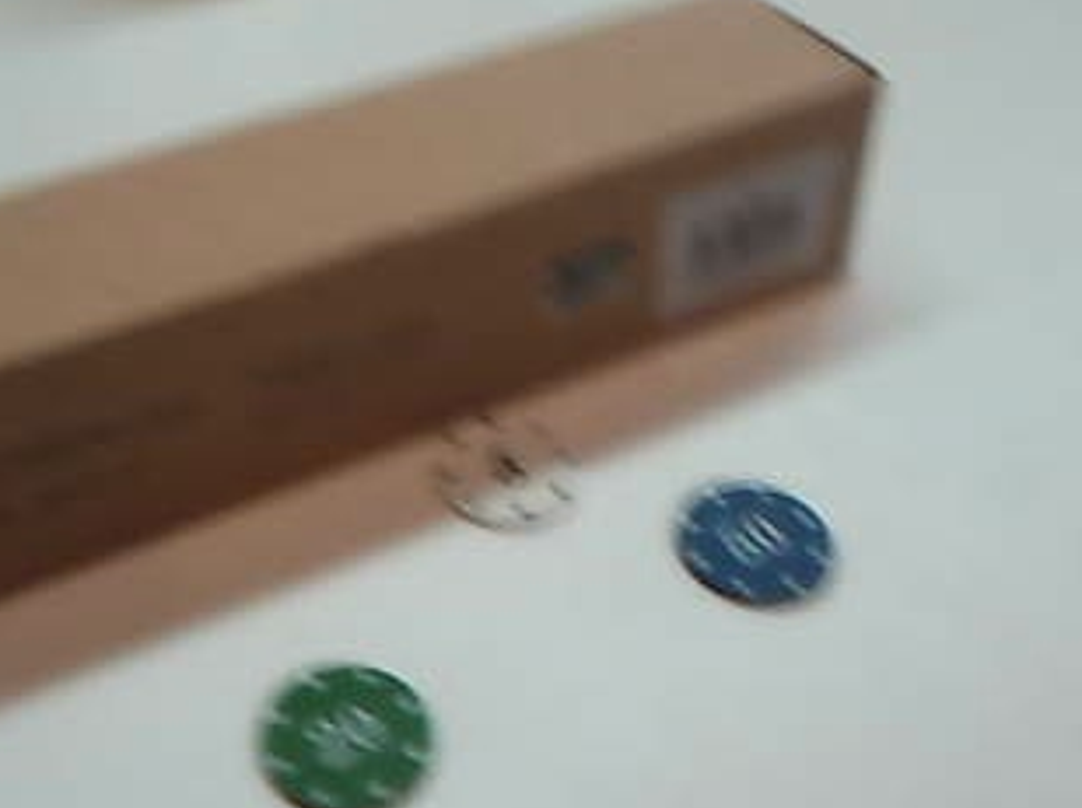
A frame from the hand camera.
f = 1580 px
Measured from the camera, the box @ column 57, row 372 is 346 mm away.
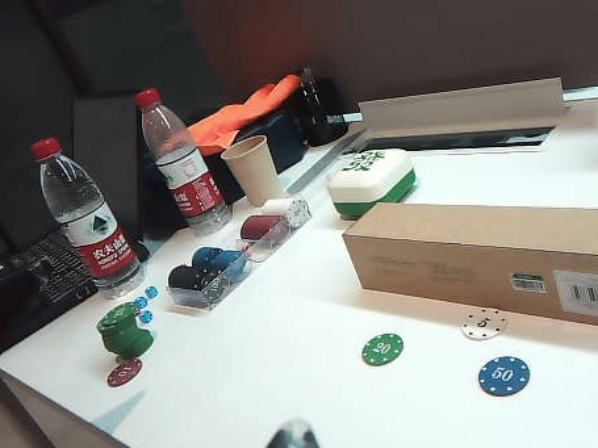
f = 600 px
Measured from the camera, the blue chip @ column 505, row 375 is 449 mm away.
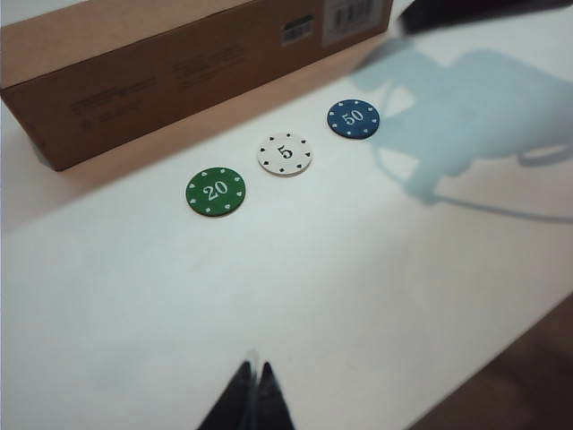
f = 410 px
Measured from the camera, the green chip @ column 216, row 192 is 261 mm away.
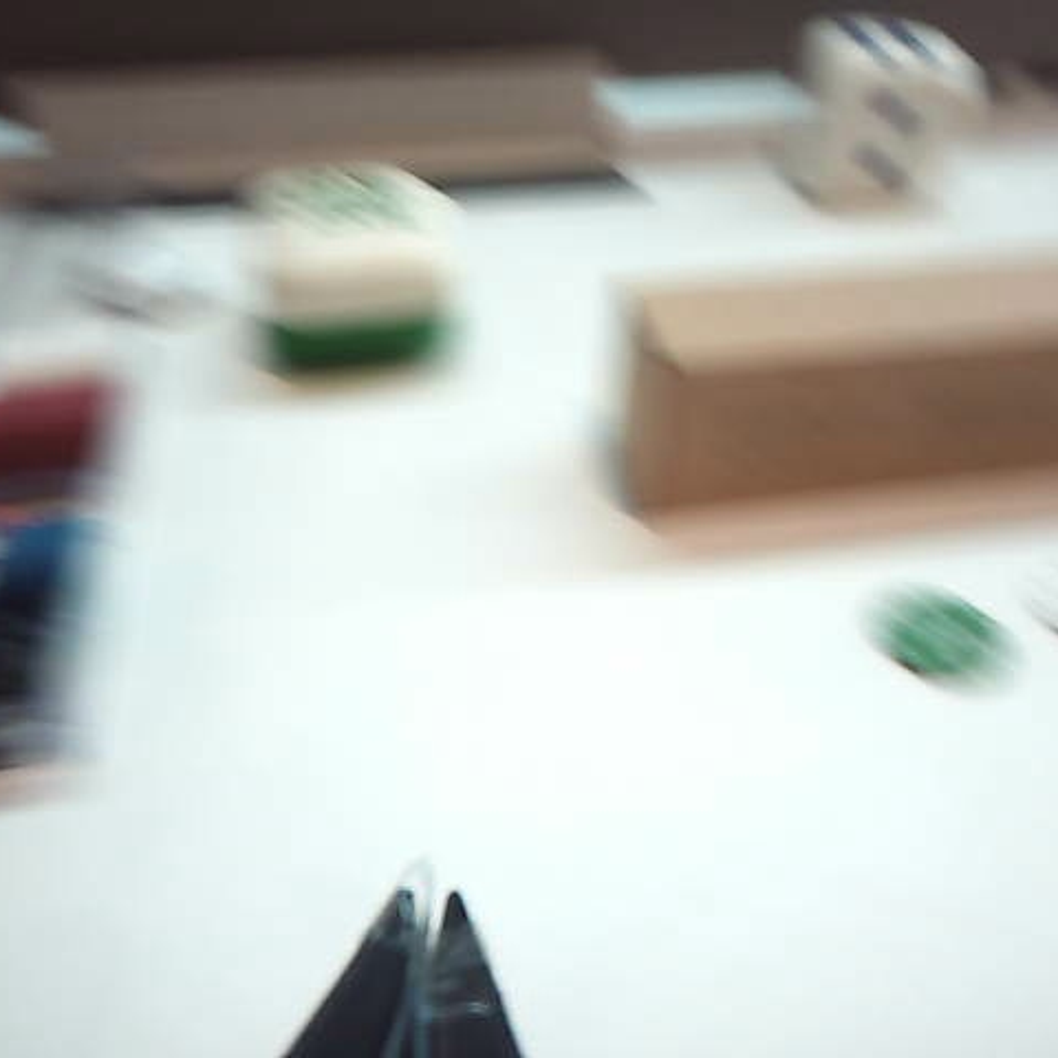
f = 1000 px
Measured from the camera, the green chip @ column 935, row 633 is 313 mm away.
